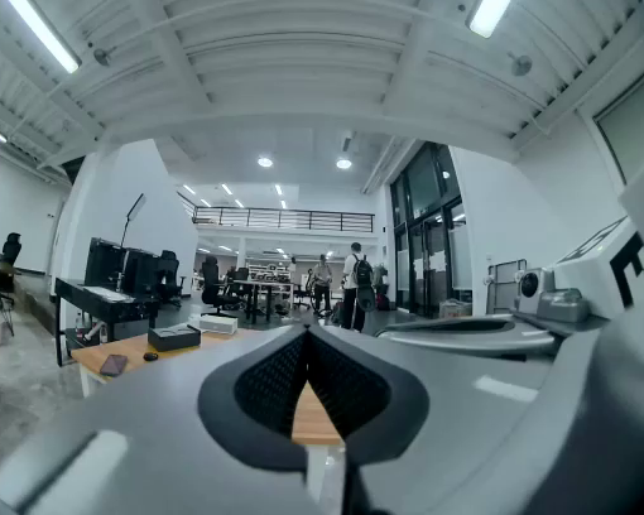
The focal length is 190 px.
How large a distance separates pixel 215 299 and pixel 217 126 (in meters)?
2.628

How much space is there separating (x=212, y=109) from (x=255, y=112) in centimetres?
50.6

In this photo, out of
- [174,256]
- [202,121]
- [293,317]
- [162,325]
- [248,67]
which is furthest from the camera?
[293,317]

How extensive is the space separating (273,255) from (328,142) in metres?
4.222

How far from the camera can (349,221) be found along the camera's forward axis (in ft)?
22.437

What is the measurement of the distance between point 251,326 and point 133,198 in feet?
10.002

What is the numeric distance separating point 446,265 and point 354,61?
407.7 centimetres

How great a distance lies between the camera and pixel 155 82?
100.9 centimetres

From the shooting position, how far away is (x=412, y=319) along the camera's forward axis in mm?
4438

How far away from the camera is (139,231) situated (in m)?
2.558

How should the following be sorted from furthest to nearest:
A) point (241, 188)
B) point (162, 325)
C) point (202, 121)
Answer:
point (241, 188) > point (162, 325) > point (202, 121)

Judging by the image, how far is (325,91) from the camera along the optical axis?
143.6cm

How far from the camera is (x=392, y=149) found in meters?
5.014

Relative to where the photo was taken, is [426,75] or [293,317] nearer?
[426,75]

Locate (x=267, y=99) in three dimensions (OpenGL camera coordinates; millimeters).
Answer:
(-520, 1562, -1447)

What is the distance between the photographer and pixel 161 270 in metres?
2.963

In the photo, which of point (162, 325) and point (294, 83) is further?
point (162, 325)

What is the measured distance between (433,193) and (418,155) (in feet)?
4.652

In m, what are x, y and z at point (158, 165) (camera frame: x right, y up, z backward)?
(-3.341, 1.796, -2.795)

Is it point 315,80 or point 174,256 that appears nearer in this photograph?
point 315,80

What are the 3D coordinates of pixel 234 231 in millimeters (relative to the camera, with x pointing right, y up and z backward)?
(-3072, 864, -6203)

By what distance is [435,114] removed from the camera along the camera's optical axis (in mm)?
1551

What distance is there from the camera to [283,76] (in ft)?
4.094
